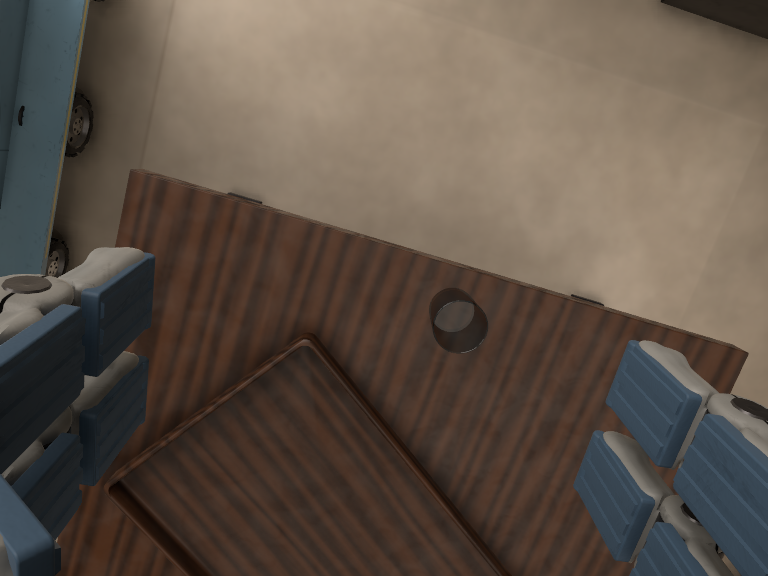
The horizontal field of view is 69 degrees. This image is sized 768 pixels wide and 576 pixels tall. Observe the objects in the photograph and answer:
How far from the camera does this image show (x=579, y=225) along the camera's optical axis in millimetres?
1178

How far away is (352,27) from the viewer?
108.5 cm

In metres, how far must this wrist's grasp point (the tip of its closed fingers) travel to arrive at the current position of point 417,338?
0.646

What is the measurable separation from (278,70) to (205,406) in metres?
0.676

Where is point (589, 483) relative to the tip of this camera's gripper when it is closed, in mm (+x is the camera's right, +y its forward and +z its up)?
(56, 4, -29)

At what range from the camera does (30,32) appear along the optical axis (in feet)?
3.067

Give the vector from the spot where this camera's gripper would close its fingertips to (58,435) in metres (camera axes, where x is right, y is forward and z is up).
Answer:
(-0.065, -0.036, -0.005)

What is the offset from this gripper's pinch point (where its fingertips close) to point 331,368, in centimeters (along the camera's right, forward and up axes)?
(-7.1, 60.8, -8.5)

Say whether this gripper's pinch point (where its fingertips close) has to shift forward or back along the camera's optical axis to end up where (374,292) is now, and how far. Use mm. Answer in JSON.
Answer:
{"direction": "forward", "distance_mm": 626}

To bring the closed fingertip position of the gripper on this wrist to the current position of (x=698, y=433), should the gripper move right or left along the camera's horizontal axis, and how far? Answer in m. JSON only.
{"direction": "right", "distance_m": 0.064}

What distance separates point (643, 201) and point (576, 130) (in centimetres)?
21.0

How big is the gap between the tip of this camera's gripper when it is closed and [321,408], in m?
0.679

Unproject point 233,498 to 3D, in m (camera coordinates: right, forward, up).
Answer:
(-0.226, 0.834, -0.316)

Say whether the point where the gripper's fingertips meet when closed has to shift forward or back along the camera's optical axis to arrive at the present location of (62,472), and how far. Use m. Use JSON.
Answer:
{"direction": "back", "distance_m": 0.042}

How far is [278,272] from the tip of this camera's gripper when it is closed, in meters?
0.637

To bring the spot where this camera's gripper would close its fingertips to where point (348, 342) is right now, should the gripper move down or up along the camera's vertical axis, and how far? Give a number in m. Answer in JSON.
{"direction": "down", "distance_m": 0.053}

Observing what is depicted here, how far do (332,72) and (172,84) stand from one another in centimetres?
31.9

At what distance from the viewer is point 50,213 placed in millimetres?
1005

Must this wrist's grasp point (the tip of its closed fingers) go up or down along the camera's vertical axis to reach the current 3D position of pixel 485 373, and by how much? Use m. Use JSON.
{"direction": "down", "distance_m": 0.099}

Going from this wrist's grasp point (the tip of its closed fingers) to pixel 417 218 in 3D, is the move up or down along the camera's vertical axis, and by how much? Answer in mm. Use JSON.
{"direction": "up", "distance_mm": 170}
